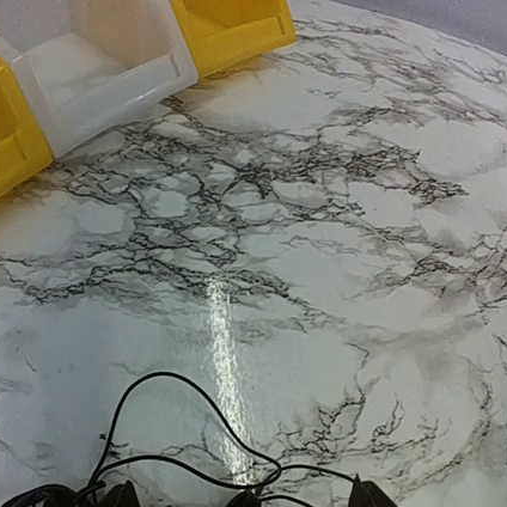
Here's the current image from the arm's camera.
If arms enter from the left and right edges of the photo and the nearer arm always does the grasp, should the right arm take the white bin at (93, 62)? no
Of the two sideways gaps around the white bin at (93, 62), is the gap to the left border the larger one? no
